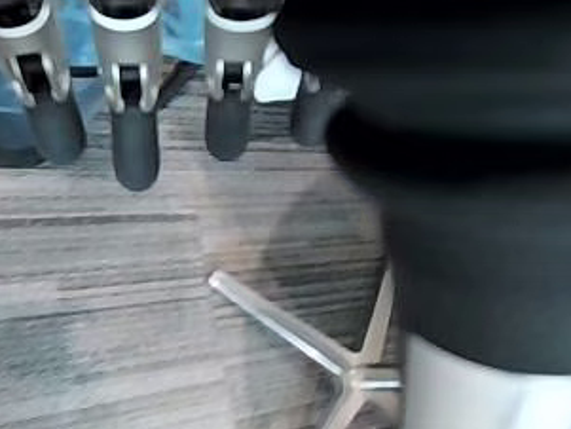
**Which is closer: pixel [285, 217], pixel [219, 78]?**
pixel [219, 78]

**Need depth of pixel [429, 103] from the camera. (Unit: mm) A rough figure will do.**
73 mm

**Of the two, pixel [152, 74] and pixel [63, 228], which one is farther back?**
pixel [63, 228]

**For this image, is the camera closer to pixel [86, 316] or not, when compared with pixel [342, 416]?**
yes

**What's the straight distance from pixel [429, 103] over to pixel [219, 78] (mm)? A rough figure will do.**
81 mm

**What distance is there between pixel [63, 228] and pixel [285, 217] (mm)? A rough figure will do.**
313 mm

